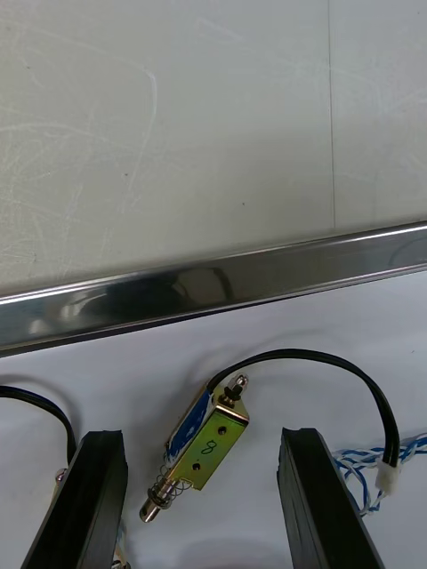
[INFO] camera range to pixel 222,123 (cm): 11
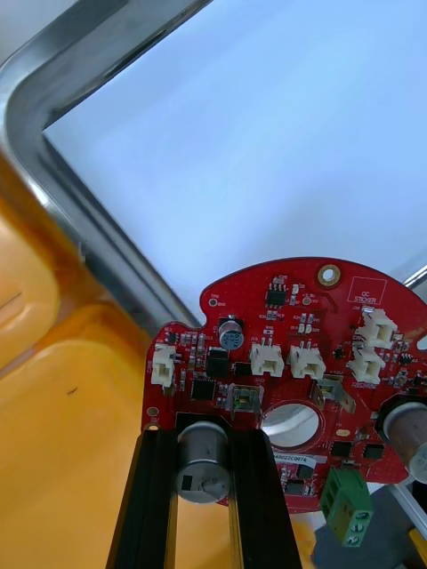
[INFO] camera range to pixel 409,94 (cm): 21
